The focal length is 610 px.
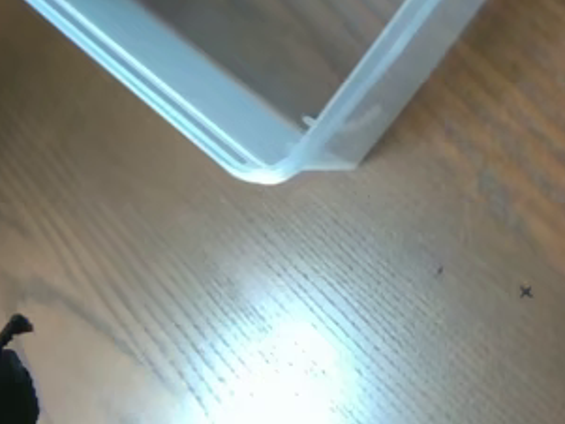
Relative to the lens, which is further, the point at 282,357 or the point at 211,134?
the point at 282,357

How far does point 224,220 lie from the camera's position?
323mm

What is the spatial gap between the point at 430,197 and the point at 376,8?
0.316 ft

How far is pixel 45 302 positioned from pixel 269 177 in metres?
0.223

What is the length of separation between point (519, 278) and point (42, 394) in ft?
0.907

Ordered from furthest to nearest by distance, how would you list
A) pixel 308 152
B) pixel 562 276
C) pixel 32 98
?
pixel 32 98, pixel 562 276, pixel 308 152

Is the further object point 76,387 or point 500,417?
point 76,387

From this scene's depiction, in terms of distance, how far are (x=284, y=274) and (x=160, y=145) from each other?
3.98 inches

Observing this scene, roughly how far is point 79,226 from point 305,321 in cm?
14.8

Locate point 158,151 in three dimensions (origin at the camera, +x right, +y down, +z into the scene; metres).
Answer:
(-0.068, -0.034, 0.340)

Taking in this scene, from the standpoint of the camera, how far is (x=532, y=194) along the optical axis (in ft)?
0.858

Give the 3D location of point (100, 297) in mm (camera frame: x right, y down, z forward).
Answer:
(-102, 48, 354)

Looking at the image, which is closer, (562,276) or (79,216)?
(562,276)

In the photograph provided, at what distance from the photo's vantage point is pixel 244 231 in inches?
12.51

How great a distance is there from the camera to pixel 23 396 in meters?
0.100

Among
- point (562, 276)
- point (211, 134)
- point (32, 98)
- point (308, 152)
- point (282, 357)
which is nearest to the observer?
point (308, 152)

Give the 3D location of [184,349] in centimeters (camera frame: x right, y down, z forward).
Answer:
(-5.1, 7.3, 33.1)

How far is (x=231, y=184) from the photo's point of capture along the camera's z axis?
1.053ft

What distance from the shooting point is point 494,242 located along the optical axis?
0.878 ft

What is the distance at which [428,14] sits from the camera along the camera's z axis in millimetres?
186

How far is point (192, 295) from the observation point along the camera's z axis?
0.330 meters

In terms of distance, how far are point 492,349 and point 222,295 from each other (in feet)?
0.449

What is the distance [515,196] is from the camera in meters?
0.264
